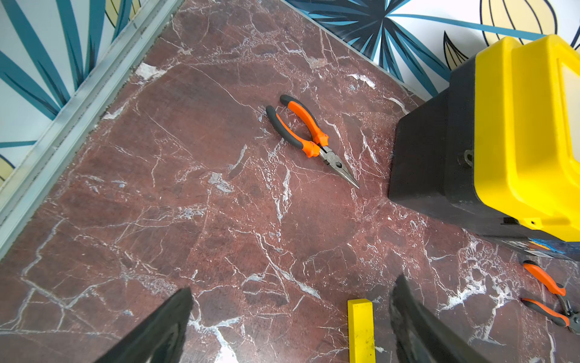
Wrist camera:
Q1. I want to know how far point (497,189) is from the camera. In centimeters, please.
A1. Close to 17.8 cm.

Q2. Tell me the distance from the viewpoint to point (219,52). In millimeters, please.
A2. 281 mm or so.

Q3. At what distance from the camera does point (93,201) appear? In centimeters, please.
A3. 20.9 cm.

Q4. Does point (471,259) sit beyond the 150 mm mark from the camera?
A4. Yes

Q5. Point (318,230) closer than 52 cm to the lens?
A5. Yes

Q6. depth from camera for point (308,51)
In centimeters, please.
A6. I'd estimate 32.9 cm.

